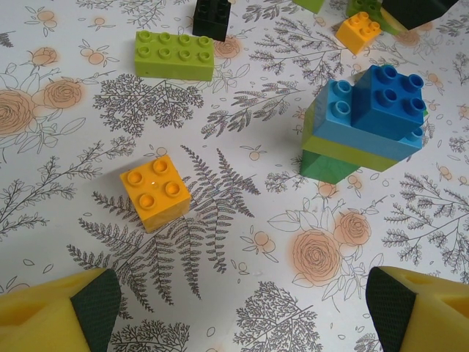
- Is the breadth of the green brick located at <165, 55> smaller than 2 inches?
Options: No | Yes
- Yes
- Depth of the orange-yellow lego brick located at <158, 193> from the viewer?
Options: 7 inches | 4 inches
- 7 inches
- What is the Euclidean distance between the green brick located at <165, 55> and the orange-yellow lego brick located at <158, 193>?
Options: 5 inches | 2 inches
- 5 inches
